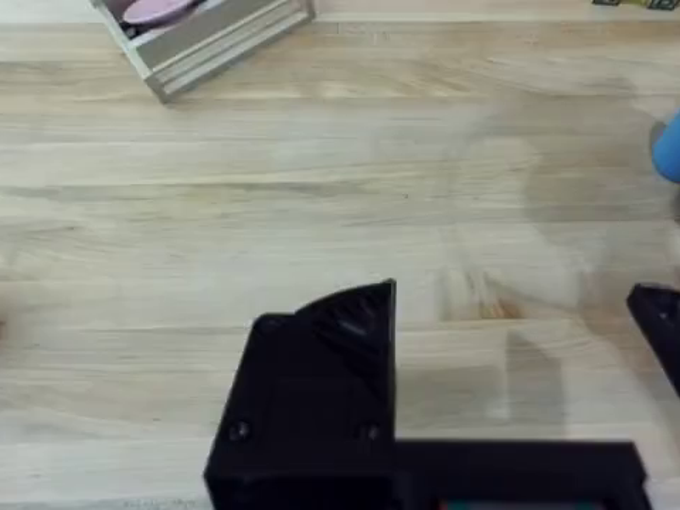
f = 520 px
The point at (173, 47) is 2.5 cm above the work surface.
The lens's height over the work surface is 46.0 cm.
